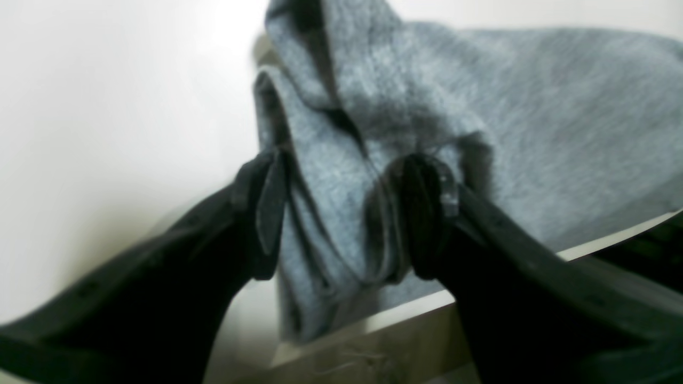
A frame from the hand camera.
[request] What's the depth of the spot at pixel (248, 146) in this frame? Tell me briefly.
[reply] Maybe 4.3 inches.
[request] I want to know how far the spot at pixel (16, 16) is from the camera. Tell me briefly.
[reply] Estimated at 3.2 inches.
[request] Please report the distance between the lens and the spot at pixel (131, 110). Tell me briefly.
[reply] It's about 3.8 inches away.
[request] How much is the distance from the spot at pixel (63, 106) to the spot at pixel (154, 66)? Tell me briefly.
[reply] I get 1.2 inches.
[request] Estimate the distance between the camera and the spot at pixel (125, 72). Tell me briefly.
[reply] The camera is 3.6 inches from the spot at pixel (125, 72).
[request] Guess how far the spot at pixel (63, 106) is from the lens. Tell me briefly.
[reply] Maybe 3.5 inches.
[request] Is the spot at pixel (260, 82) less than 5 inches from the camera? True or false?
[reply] True
